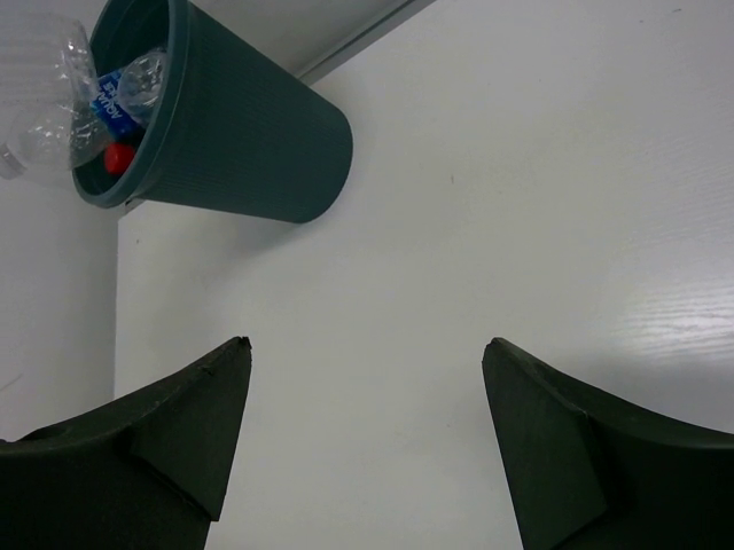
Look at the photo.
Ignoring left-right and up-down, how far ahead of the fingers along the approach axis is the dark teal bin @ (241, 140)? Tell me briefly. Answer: Approx. 30.4 cm.
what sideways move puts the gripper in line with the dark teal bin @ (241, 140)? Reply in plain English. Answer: 12.3 cm to the left to line up with the dark teal bin @ (241, 140).
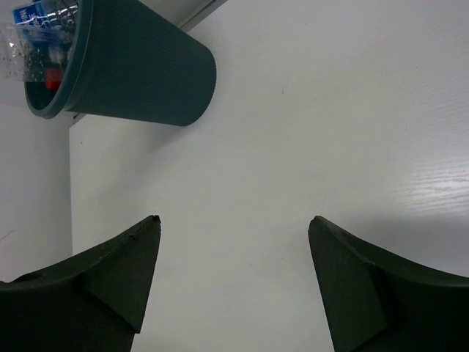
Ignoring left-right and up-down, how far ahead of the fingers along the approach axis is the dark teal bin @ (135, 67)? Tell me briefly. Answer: Approx. 30.1 cm.
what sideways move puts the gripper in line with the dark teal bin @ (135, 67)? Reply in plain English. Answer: 14.0 cm to the left to line up with the dark teal bin @ (135, 67).
